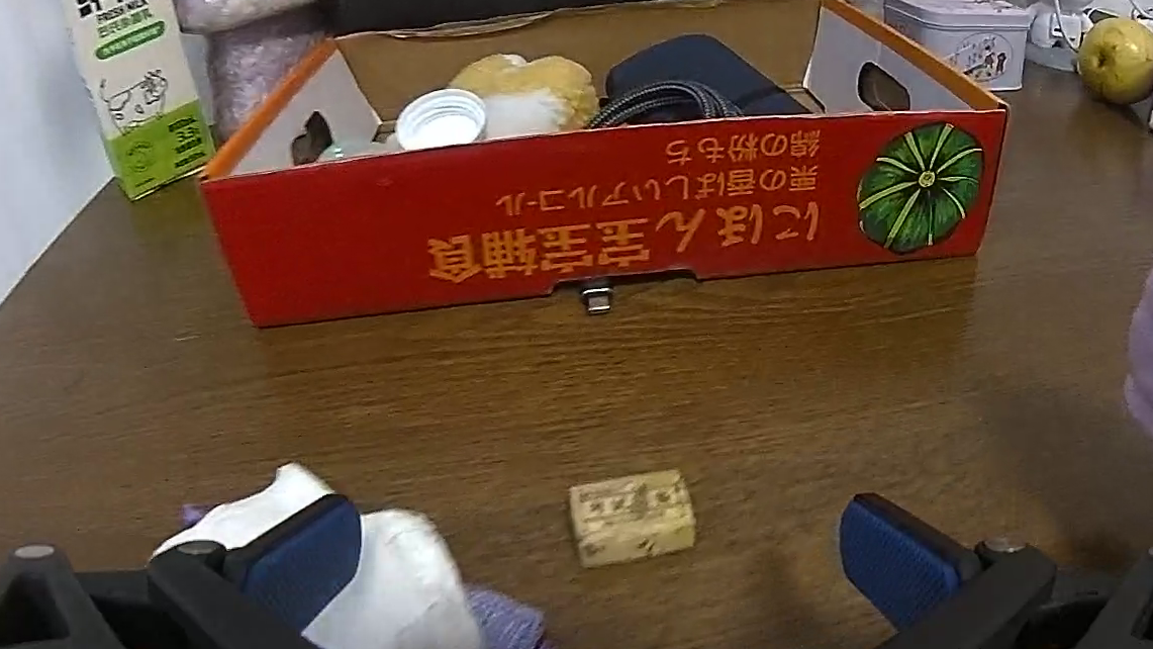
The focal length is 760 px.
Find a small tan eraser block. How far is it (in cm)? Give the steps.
Position in the image: (625, 519)
Edges: (572, 528), (691, 507)
Apparent span = √((691 - 572)² + (528 - 507)²) = 121 px
Real span ≈ 3.2 cm
Depth = focal length × real span / apparent span = 760 × 3.2 / 121 = 20.1 cm
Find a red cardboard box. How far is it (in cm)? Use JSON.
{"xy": [844, 186], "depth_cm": 28.3}
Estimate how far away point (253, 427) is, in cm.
25.3
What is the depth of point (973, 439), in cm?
22.3
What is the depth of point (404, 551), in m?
0.18
